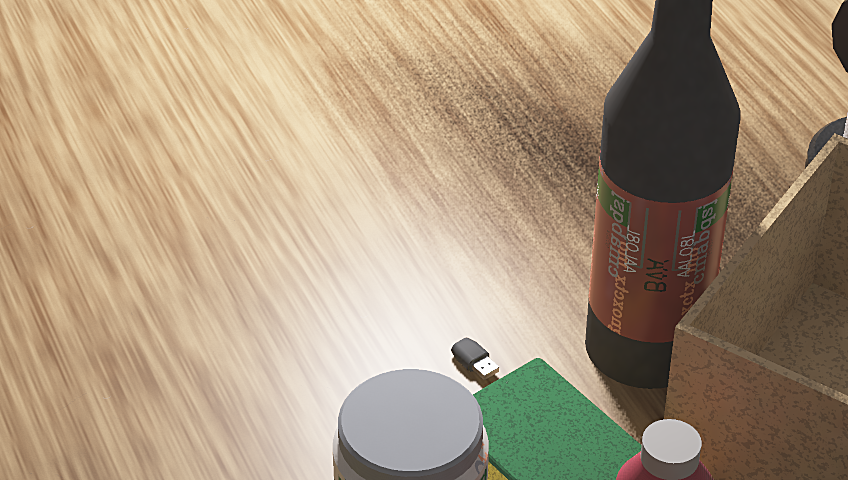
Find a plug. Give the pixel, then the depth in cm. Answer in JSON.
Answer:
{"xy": [474, 358], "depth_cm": 117.5}

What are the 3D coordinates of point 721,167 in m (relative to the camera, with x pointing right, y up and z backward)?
(0.165, 0.040, -1.067)

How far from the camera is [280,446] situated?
3.727ft

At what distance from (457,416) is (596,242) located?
0.612 ft

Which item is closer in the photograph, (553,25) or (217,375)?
(217,375)

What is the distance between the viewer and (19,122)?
1.36 m

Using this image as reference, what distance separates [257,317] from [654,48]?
329 millimetres

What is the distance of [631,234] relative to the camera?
1093 millimetres

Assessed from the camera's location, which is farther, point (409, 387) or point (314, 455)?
point (314, 455)

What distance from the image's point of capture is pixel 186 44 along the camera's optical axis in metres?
1.43

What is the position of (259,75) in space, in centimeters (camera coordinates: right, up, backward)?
(-12.0, 12.0, -140.2)

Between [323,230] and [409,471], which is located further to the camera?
[323,230]

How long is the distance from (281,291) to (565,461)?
0.25 m

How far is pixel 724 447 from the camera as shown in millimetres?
1073

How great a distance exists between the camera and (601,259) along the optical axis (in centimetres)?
112.8

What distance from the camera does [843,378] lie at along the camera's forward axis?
1.17 metres

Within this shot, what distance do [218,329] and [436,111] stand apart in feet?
0.85

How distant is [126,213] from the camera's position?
1.29 m
